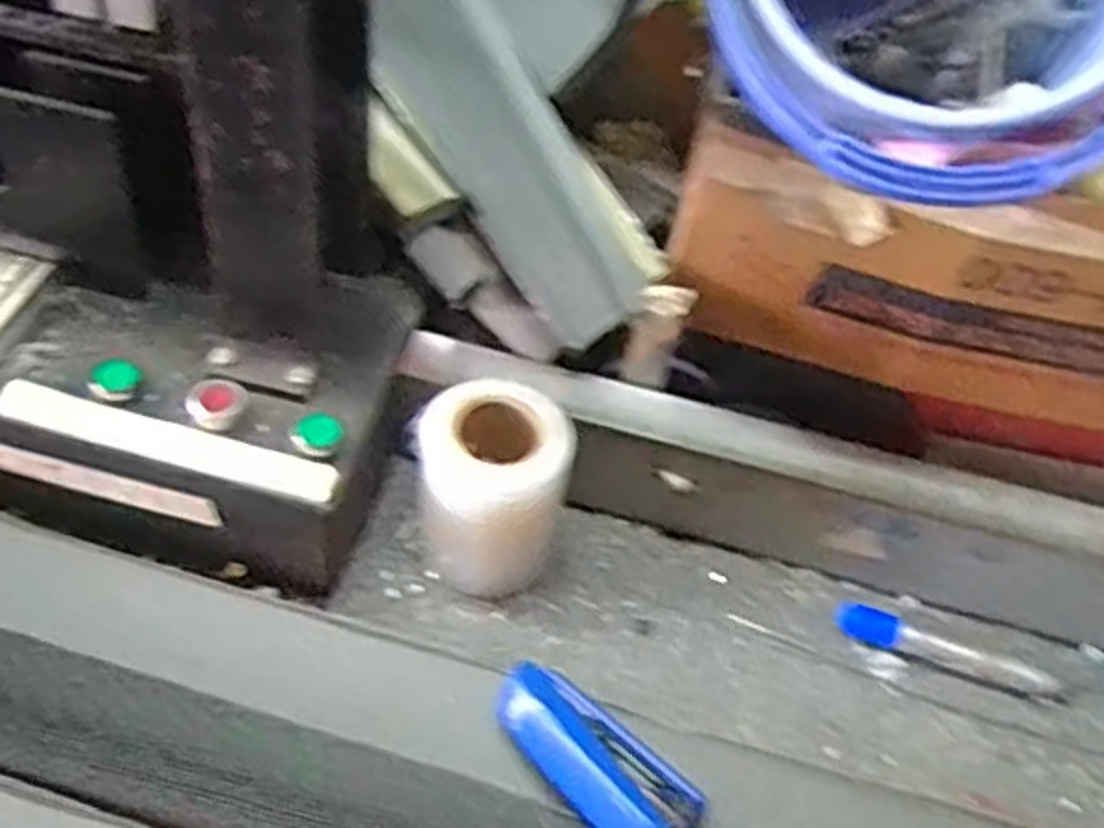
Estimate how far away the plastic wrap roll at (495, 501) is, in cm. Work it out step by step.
Edge pixels: (495, 378), (495, 598)
Physical size across the line of sight ≈ 12.6 cm
Size in the image = 598 − 378 = 220 px
Focal length ≈ 1080 px
Distance from the camera = focal length × physical size ÷ size in the image = 1080 × 12.6 ÷ 220 = 61.9 cm
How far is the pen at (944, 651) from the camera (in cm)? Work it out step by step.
Edge pixels: (835, 614), (1063, 690)
Physical size across the line of sight ≈ 13.7 cm
Size in the image = √((1063 − 835)² + (690 − 614)²) = 240 px
Distance from the camera = focal length × physical size ÷ size in the image = 1080 × 13.7 ÷ 240 = 61.6 cm
